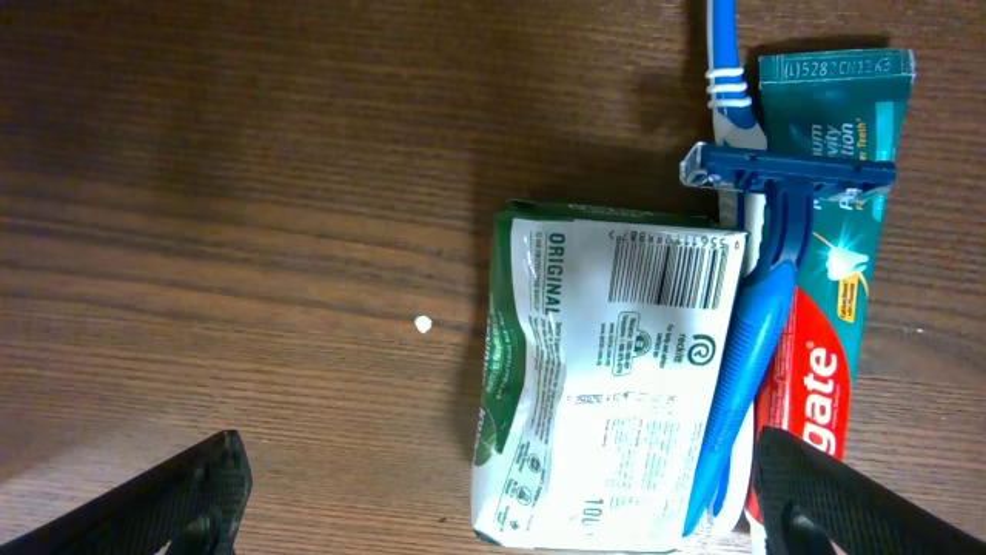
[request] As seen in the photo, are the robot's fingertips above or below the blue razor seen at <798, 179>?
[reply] Below.
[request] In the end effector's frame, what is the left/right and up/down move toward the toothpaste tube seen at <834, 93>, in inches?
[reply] Right: 3.2 inches, up: 2.4 inches.
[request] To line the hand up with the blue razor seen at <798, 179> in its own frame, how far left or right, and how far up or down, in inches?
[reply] Right: 2.6 inches, up: 1.8 inches.
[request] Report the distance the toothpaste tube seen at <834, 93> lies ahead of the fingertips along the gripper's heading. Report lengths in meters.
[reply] 0.054 meters.
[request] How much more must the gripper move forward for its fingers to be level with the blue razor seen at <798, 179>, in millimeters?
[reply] 35 millimeters.
